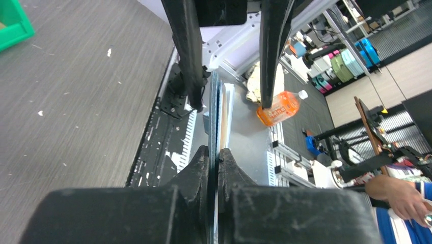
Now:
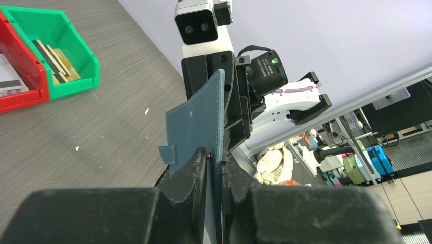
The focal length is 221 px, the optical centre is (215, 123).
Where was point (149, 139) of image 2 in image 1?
[122, 83]
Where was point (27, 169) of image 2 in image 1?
out of view
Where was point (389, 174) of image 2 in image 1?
[376, 64]
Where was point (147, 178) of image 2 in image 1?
[134, 125]
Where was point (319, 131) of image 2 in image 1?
[306, 33]
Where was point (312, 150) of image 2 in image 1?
[300, 57]
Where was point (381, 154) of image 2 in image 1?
[367, 46]
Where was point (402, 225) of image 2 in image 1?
[387, 109]
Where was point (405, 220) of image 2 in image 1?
[390, 103]
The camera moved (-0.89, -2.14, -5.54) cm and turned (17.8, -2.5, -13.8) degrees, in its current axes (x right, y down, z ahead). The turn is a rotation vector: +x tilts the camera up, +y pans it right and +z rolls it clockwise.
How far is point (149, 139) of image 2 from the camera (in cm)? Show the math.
Same point in image 1: (122, 83)
Lens distortion: small
Corrected for the turn = (122, 83) rotated by (-17.8, 2.5, 13.8) degrees = (139, 133)
Disparity in x = 139 − 149 = -10 px
Pixels from centre = 139 − 215 = -76 px
Depth = (focal length × move right − pixels from centre × move ahead) / disparity = (221 × (-0.89) − (-76) × (-5.54)) / (-10) = (-196.69 − 421.04) / (-10) = -617.73 / (-10) = 61.8 cm
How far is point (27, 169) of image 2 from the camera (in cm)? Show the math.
Same point in image 1: out of view, so can't triangulate
Depth by eye ≈ 38.9 cm
